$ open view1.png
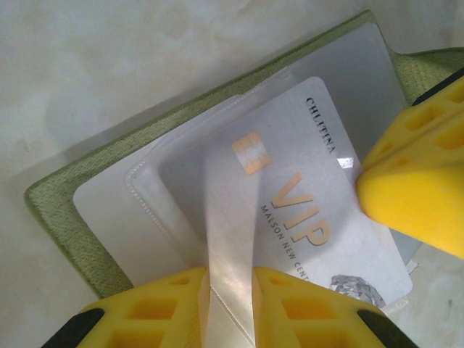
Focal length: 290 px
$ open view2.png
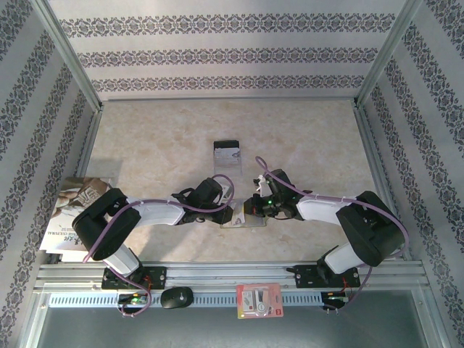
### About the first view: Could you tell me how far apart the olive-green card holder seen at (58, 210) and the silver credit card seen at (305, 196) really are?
73mm

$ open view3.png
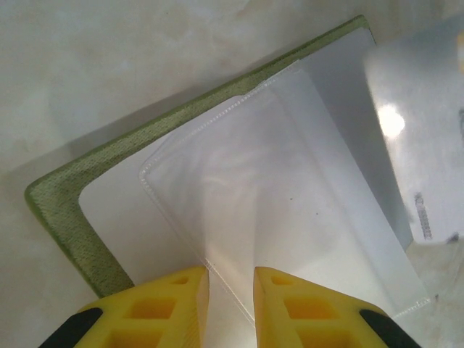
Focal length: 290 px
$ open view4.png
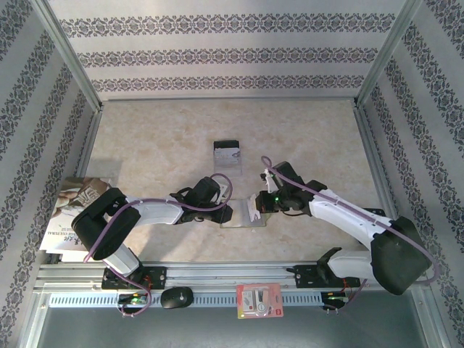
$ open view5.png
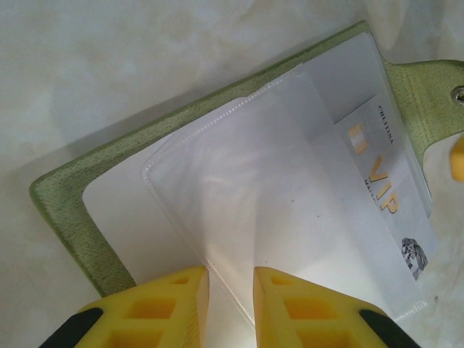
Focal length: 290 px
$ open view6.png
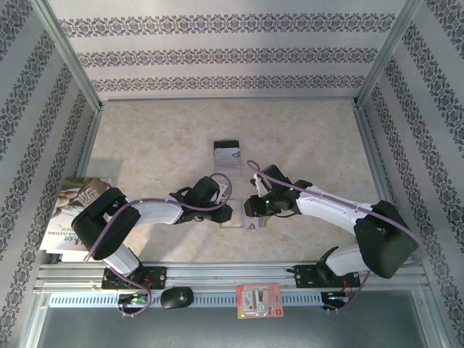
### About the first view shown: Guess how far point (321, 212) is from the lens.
93mm

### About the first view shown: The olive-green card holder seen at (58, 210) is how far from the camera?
79mm

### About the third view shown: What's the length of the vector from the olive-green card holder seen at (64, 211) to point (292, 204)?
72mm

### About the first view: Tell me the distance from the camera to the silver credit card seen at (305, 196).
91mm

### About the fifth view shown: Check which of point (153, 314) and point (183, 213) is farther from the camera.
Point (183, 213)

